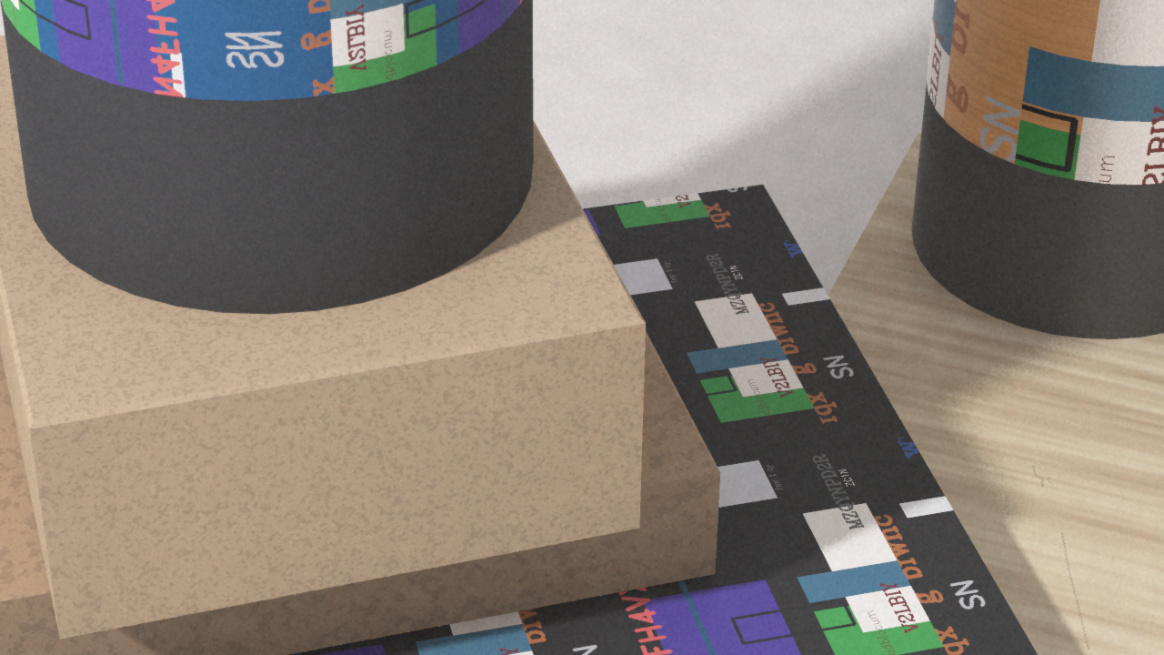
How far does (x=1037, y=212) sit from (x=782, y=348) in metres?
0.065

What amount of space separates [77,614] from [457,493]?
64 mm

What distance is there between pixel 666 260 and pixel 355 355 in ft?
0.517

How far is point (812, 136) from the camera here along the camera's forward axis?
633 millimetres

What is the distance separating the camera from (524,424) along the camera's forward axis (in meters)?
0.422

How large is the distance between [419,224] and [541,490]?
5.0 cm

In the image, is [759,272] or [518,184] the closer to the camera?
[518,184]

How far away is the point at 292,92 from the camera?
1.291 feet

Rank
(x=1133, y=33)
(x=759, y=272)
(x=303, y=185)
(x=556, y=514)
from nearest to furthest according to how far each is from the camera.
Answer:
(x=303, y=185) < (x=556, y=514) < (x=1133, y=33) < (x=759, y=272)

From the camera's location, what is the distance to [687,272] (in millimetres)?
552

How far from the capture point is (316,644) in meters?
0.454

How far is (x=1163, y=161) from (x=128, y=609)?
0.789 feet

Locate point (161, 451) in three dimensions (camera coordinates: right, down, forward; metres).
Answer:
(-0.066, 0.019, 0.403)

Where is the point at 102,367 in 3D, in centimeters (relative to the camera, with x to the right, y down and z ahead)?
(-7.5, 0.6, 40.5)

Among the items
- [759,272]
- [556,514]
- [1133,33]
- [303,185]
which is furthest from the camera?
[759,272]

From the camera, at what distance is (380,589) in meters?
0.451

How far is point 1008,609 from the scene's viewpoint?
466mm

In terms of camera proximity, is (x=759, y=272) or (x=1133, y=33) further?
(x=759, y=272)

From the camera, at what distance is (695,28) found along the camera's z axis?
2.218 ft

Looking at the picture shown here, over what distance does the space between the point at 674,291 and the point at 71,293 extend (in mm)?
162

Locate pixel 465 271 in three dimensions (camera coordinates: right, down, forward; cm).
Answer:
(-1.9, -0.9, 42.7)

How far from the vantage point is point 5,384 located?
0.475 meters

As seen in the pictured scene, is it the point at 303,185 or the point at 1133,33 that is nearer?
the point at 303,185
